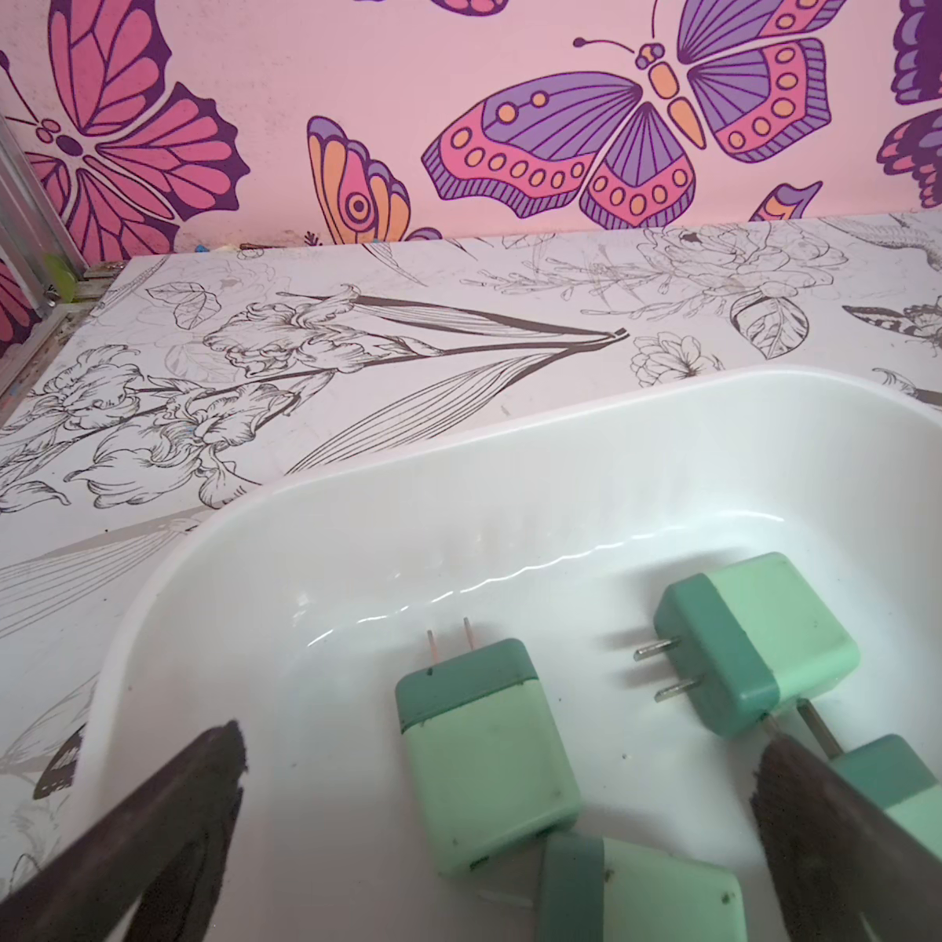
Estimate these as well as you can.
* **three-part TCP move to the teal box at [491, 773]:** Left 0.003 meters, down 0.043 meters and forward 0.027 meters
